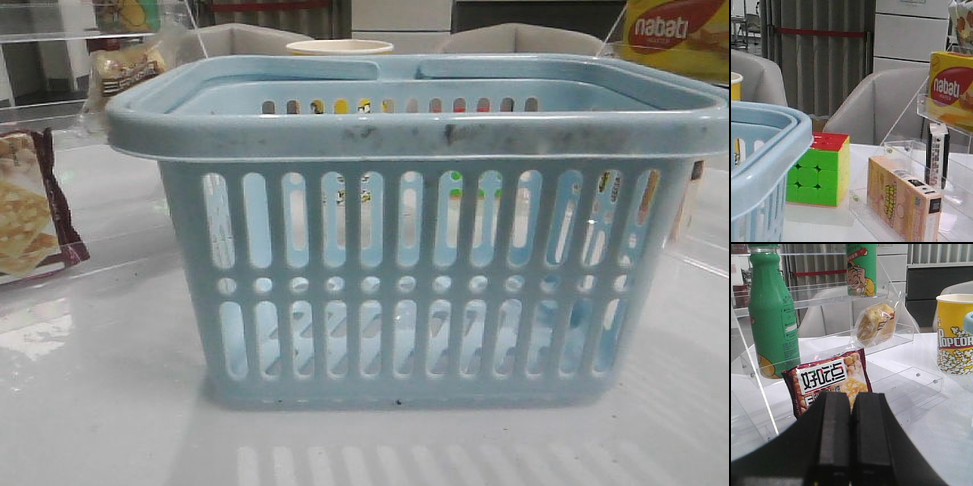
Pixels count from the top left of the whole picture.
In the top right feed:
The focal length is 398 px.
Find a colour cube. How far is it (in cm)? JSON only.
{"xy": [819, 168], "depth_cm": 58.0}
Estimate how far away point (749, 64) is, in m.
1.03
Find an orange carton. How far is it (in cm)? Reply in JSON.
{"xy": [901, 202], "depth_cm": 50.4}
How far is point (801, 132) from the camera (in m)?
0.32
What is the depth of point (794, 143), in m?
0.29
